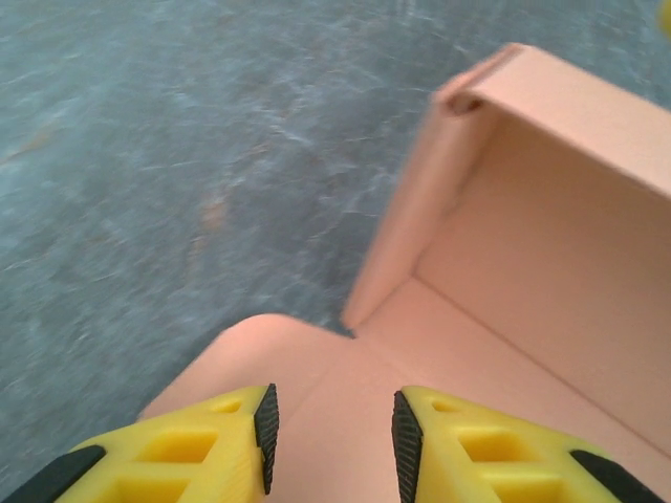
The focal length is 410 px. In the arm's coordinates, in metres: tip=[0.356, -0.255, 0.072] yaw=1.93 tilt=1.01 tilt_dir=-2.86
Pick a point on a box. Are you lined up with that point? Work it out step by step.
Box: pixel (511, 292)
Going straight down, the gripper lands at: (318, 440)
Offset right in the picture ≈ 0.068 m
Offset up in the picture ≈ 0.046 m
Picture right, in the arm's axes = (cos(yaw), sin(yaw)) = (cos(1.93), sin(1.93)) = (-0.352, 0.936)
Picture up, in the arm's axes = (-sin(yaw), cos(yaw)) = (-0.936, -0.352)
Move = offset right × picture right + offset up × picture up = 0.068 × (-0.352, 0.936) + 0.046 × (-0.936, -0.352) = (-0.067, 0.047) m
New position = tip + move = (0.356, -0.255) + (-0.067, 0.047) = (0.289, -0.208) m
Length of the move = √((-0.067)² + 0.047²) = 0.082 m
Lined up (within 0.02 m)? 0.082 ≥ 0.02, so no
